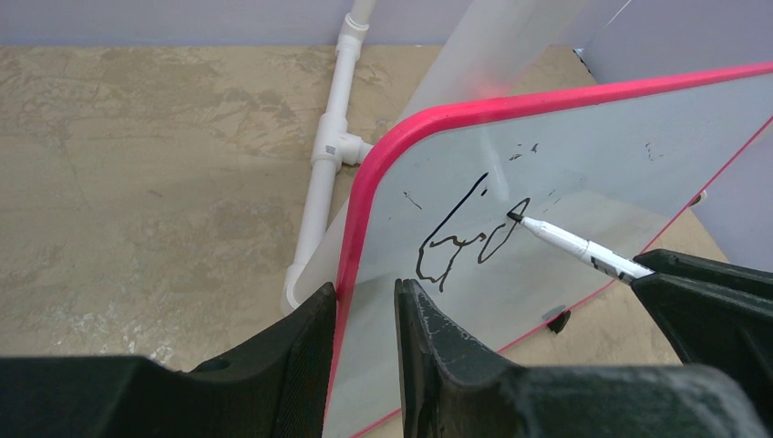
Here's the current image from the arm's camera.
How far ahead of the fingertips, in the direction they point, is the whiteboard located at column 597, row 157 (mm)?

65 millimetres

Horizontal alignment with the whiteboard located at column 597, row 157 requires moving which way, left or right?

Right

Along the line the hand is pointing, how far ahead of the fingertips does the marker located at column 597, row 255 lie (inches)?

0.9 inches

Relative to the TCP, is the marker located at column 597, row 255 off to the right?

Yes

